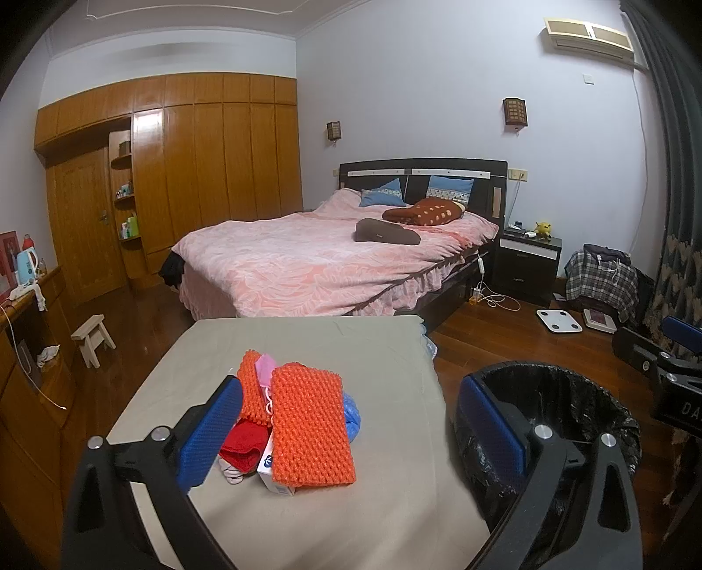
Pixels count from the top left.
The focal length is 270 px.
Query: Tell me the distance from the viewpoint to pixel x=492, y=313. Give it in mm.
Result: 1576 millimeters
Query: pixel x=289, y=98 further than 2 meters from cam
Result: yes
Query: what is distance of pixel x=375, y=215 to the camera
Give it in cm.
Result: 207.6 centimeters
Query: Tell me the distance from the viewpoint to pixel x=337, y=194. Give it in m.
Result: 2.693 meters
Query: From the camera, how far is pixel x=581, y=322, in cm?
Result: 132.7 centimeters
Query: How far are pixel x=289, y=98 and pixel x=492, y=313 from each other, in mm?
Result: 3663 millimeters
